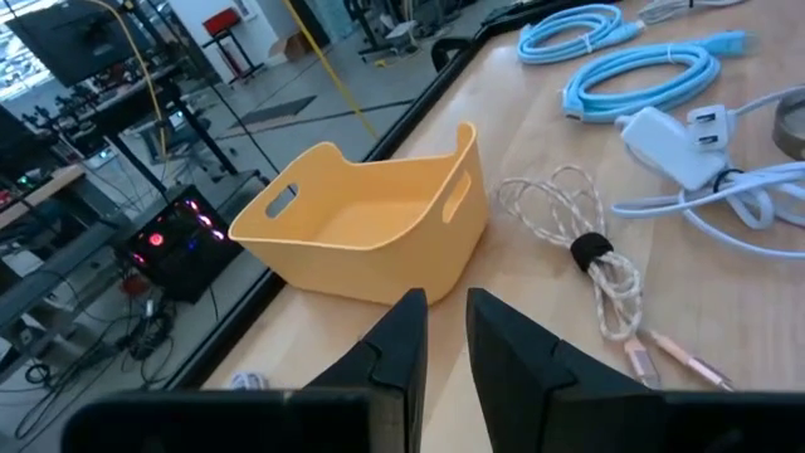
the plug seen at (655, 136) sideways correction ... Right by 15.3 cm
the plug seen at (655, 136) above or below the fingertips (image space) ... Above
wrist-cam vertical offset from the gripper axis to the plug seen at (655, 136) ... Up by 2.3 cm
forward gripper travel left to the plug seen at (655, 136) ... 17.4 cm
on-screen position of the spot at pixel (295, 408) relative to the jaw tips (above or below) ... Below
